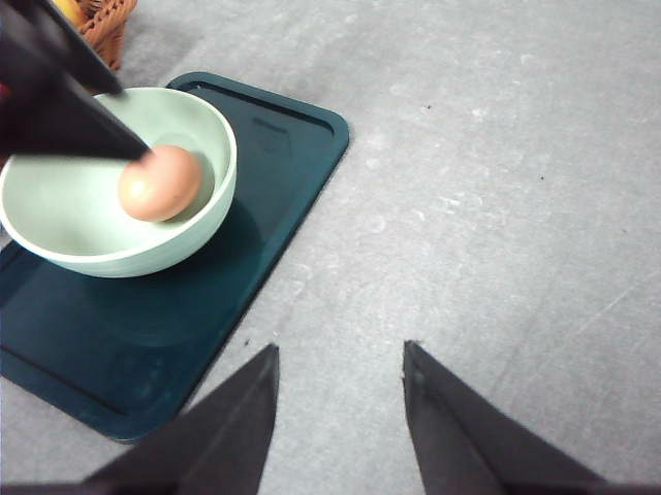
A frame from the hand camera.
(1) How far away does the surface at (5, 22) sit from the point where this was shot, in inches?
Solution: 6.7 inches.
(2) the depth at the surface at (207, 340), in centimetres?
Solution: 27.0 centimetres.
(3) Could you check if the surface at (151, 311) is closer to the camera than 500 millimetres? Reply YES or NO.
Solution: YES.
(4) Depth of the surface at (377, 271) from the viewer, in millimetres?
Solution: 302 millimetres.
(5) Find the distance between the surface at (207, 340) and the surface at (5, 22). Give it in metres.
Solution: 0.176 metres.
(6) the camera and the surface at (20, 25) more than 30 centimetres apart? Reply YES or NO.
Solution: NO.
